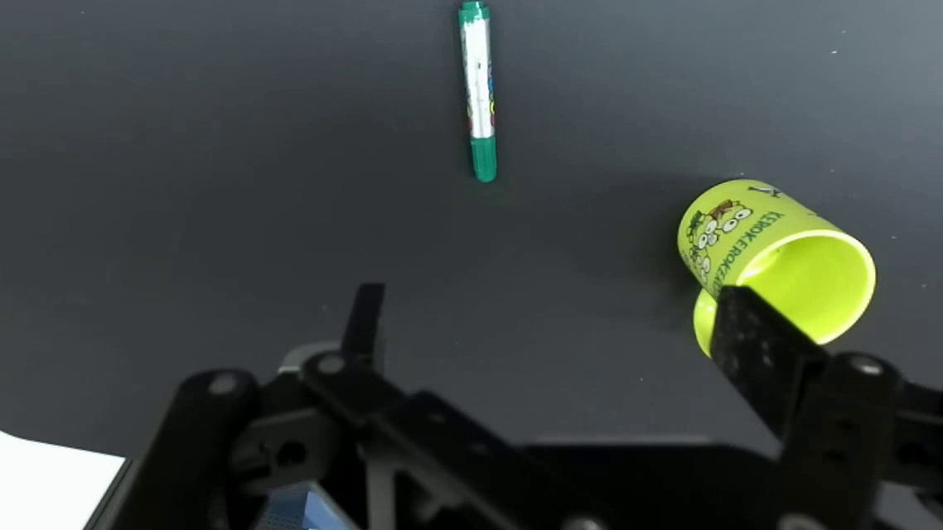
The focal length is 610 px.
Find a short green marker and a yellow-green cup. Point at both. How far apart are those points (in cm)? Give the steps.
Short green marker: at (472, 11), depth ≈ 37.7 cm
Yellow-green cup: at (756, 243), depth ≈ 36.9 cm
Offset in the image plane ≈ 22.4 cm
Depth offset = 37.7 − 36.9 = 0.8 cm
Distance = √(offset in the image plane² + depth offset²) = √(22.4² + 0.8²) = 22.4 cm
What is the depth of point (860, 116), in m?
0.425
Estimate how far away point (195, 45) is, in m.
0.402
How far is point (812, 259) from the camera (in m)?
0.414
